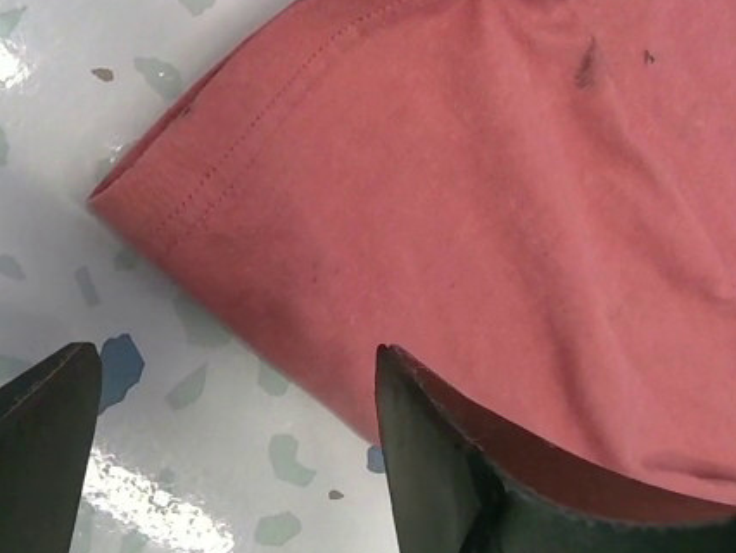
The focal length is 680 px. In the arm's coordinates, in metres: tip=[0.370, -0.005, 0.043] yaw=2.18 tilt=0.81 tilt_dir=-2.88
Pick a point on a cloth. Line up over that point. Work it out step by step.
Cloth: at (512, 156)
Going straight down, the gripper lands at: (196, 329)
Error right in the picture ~ 0.099 m
Error up in the picture ~ 0.048 m
Picture right, in the arm's axes = (cos(yaw), sin(yaw)) = (cos(2.18), sin(2.18)) = (-0.572, 0.820)
Picture up, in the arm's axes = (-sin(yaw), cos(yaw)) = (-0.820, -0.572)
Move = error right * picture right + error up * picture up = 0.099 * (-0.572, 0.820) + 0.048 * (-0.820, -0.572) = (-0.096, 0.054) m
New position = tip + move = (0.370, -0.005) + (-0.096, 0.054) = (0.274, 0.049) m
Length of the move = sqrt((-0.096)**2 + 0.054**2) = 0.110 m
Already lined up (within 0.02 m)? 0.110 >= 0.02, so no
